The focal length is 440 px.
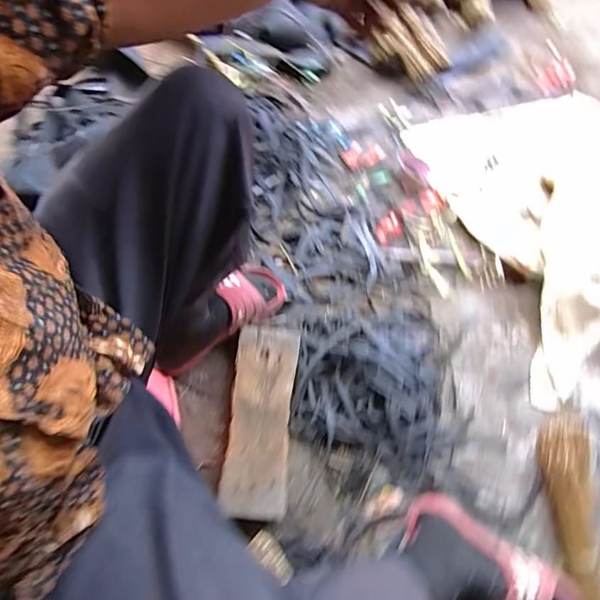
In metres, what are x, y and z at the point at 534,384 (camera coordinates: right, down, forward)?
(0.430, 0.156, 0.799)

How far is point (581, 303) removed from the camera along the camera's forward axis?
0.797 m

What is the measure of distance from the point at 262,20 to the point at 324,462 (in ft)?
3.488

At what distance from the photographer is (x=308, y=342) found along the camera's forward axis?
82.5 cm

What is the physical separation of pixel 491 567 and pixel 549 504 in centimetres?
18.1

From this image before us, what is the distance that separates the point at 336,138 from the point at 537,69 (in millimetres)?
647

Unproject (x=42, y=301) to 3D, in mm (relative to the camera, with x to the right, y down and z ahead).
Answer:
(-197, 1, 333)

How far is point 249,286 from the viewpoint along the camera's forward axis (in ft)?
2.558

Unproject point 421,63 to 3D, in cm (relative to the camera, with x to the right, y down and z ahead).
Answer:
(31.9, -61.9, 113.9)

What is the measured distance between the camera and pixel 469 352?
831 mm

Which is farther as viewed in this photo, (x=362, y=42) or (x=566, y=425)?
(x=362, y=42)

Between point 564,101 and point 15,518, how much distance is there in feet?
4.527

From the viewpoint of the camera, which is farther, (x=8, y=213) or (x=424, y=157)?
(x=424, y=157)

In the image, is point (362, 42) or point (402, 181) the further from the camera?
point (362, 42)

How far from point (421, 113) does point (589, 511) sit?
3.099 feet

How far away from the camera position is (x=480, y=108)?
113.5 centimetres

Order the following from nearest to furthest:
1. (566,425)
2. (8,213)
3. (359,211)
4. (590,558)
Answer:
1. (8,213)
2. (590,558)
3. (566,425)
4. (359,211)

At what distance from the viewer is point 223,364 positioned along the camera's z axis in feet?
2.552

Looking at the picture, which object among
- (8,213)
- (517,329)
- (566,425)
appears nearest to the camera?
(8,213)

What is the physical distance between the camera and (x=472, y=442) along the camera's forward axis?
0.769m

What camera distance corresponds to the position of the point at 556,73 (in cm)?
120.5

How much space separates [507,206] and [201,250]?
0.765 metres

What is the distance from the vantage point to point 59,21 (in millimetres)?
317
